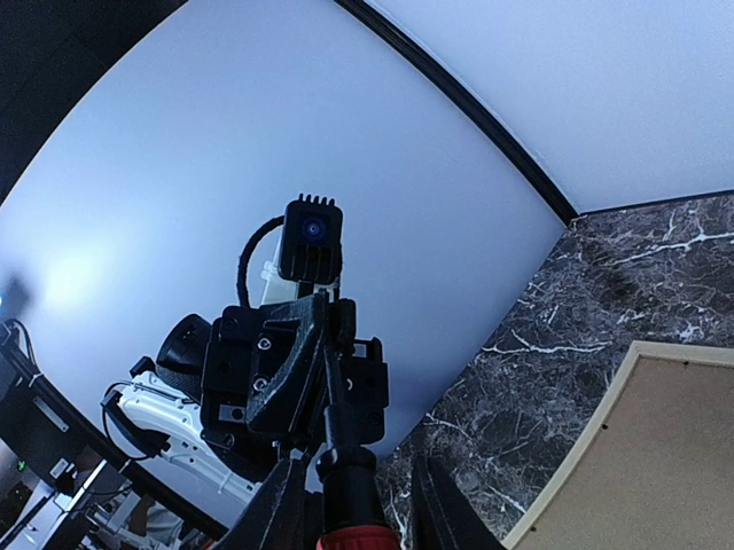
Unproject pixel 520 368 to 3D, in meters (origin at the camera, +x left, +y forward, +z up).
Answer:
(-0.258, 0.572, -0.146)

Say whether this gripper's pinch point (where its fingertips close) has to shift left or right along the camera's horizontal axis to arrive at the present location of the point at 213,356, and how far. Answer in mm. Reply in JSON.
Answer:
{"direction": "left", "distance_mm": 79}

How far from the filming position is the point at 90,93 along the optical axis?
60.3 centimetres

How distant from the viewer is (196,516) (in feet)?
2.086

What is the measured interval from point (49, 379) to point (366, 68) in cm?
89.6

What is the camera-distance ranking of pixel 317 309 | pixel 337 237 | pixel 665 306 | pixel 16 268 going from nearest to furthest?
pixel 317 309 < pixel 337 237 < pixel 665 306 < pixel 16 268

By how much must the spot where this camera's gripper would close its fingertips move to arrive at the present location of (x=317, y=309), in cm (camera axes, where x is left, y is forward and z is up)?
(1.5, 4.9, 3.9)

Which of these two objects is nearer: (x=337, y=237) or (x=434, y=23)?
(x=337, y=237)

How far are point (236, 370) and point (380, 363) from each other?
0.080 m

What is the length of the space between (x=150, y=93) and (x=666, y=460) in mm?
934

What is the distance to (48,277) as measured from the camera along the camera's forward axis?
23.57 inches

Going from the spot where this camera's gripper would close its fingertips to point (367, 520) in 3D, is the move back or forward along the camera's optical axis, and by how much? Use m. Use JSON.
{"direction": "back", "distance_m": 0.019}

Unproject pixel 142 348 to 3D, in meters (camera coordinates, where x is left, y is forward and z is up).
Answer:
(0.390, 0.636, -0.133)

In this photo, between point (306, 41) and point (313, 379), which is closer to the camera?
point (313, 379)

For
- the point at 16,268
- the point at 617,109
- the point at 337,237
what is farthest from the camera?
the point at 16,268

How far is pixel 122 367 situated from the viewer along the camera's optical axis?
0.630m

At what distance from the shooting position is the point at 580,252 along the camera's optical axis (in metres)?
0.644

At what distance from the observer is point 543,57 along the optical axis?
0.520 metres

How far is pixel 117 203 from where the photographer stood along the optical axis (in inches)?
24.68

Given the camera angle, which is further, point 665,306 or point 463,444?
point 463,444

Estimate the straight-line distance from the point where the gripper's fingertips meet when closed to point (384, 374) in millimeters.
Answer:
121

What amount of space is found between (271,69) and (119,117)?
31.1cm

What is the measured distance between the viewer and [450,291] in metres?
0.744

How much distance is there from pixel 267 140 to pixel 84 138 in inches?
14.77

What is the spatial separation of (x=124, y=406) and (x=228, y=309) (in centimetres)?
32.3

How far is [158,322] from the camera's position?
2.116 ft

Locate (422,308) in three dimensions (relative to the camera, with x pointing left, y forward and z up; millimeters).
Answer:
(-124, 733, -62)
